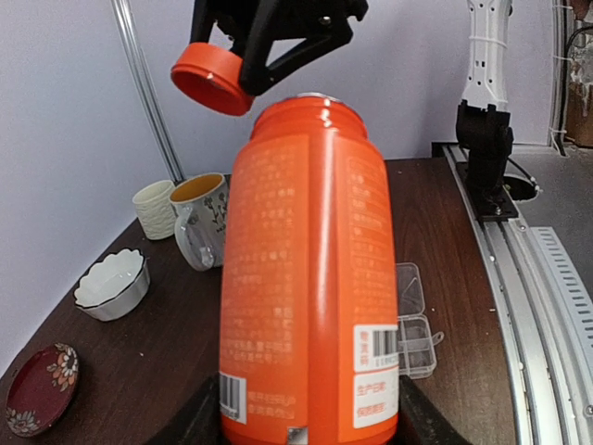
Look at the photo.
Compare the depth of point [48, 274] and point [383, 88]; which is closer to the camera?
Point [48, 274].
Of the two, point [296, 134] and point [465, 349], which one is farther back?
Point [465, 349].
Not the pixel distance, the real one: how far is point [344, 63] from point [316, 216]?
About 660mm.
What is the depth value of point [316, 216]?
About 74mm.
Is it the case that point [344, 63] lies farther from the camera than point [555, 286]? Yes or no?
Yes.
